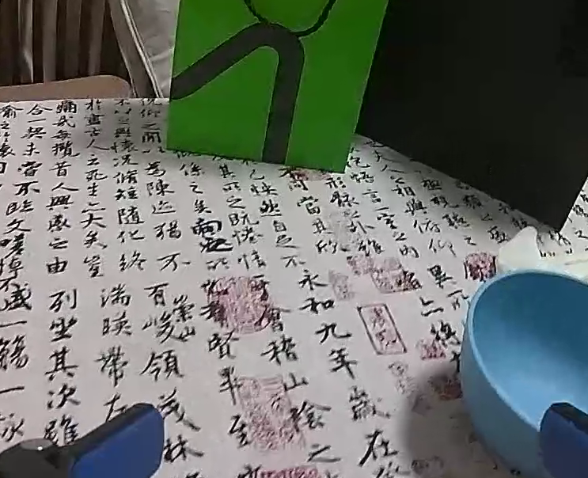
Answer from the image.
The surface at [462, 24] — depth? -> 527 mm
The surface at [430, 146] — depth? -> 605 mm
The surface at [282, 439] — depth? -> 326 mm
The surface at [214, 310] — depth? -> 400 mm
